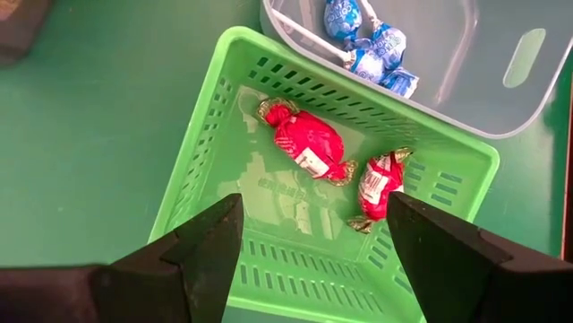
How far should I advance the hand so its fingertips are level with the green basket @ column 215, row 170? approx. 62 mm
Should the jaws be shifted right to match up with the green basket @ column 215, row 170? no
